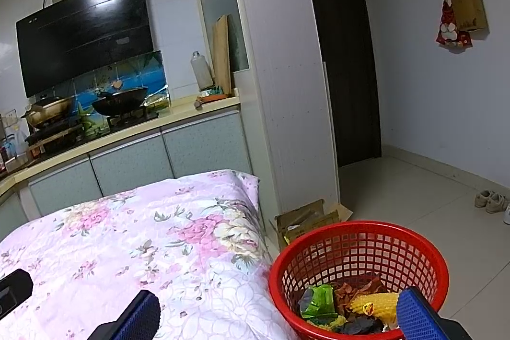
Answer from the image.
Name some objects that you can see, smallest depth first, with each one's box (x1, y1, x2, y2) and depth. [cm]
1. yellow corn toy: [349, 293, 399, 326], 31.3 cm
2. black wok: [92, 87, 148, 117], 123.6 cm
3. wooden cutting board: [212, 15, 232, 96], 126.1 cm
4. cardboard box: [275, 199, 352, 249], 132.4 cm
5. shoe: [486, 193, 506, 213], 139.8 cm

